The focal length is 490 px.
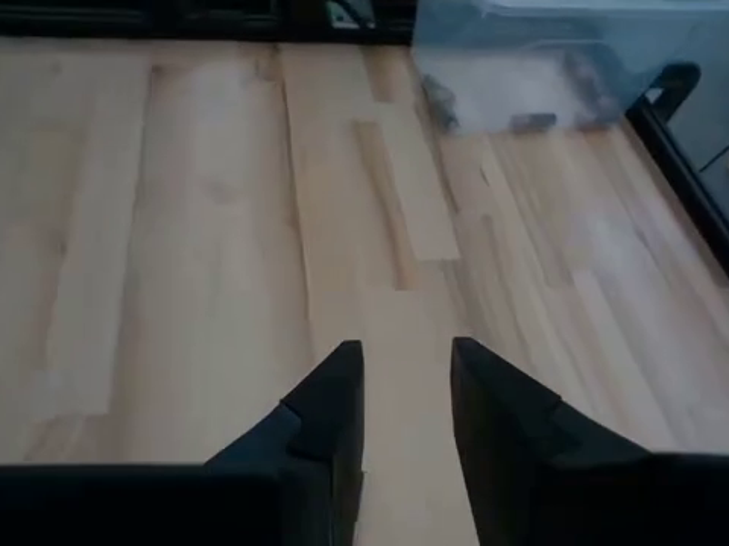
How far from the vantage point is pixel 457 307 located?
0.400 meters

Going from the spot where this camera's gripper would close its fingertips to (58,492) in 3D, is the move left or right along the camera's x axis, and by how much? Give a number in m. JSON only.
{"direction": "left", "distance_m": 0.030}

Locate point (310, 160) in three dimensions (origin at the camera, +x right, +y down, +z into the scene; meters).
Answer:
(-0.051, -0.106, 0.463)

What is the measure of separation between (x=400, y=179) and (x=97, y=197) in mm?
265

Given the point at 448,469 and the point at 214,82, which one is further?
the point at 214,82

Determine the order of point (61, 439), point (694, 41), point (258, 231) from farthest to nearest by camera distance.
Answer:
1. point (694, 41)
2. point (258, 231)
3. point (61, 439)

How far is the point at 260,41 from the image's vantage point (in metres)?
0.550

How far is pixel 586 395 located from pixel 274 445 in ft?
1.204

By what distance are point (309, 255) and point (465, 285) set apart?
0.433 feet

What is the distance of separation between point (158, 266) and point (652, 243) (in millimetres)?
442

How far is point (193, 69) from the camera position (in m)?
0.510

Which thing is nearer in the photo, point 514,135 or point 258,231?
point 258,231

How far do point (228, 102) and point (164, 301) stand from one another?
0.757ft

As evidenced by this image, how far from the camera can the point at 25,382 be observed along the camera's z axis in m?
0.317

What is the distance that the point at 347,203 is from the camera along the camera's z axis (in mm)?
441

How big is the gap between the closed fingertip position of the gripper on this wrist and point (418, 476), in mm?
244

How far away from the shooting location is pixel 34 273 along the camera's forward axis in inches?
14.16

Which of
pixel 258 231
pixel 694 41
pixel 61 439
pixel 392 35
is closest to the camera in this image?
pixel 61 439

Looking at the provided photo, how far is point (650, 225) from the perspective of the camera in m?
0.484

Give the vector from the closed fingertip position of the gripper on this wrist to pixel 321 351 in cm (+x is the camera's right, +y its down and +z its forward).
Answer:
(-3.9, 3.8, 25.2)

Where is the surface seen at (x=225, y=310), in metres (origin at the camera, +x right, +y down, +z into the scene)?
(-0.105, 0.028, 0.367)

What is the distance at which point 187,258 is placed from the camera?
1.267 feet

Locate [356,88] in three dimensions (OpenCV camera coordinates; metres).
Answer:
(-0.009, -0.198, 0.529)

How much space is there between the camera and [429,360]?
1.215 ft

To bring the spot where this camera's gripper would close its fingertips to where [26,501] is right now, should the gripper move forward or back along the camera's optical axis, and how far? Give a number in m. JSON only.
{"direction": "back", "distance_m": 0.074}

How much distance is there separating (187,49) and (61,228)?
0.839ft

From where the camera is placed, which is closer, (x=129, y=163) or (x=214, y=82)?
(x=129, y=163)
